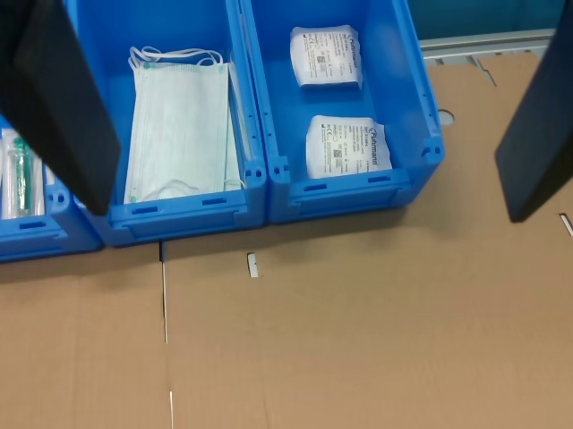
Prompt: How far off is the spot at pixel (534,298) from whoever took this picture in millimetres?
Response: 510 mm

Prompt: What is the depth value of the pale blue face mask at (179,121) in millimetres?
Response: 566 mm

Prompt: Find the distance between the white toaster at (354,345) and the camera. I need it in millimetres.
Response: not visible

